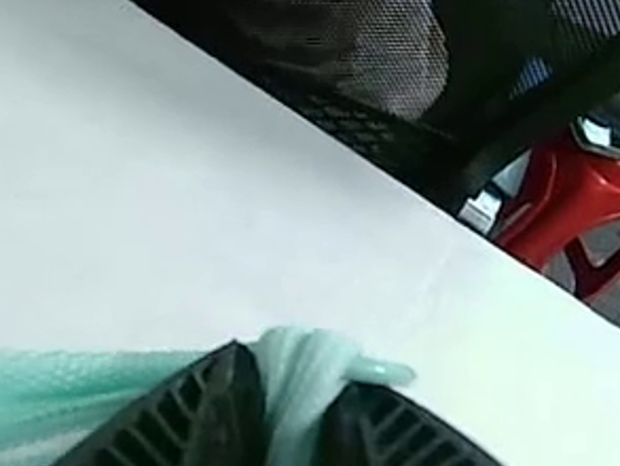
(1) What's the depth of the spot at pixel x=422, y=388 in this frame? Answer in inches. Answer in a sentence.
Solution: The spot at pixel x=422, y=388 has a depth from the camera of 17.5 in.
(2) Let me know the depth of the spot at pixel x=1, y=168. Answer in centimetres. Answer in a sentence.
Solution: The distance between the lens and the spot at pixel x=1, y=168 is 39.0 cm.
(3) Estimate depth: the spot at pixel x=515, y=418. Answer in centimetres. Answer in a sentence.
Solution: The spot at pixel x=515, y=418 is at a depth of 46.7 cm.
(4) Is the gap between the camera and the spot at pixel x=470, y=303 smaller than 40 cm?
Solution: nope
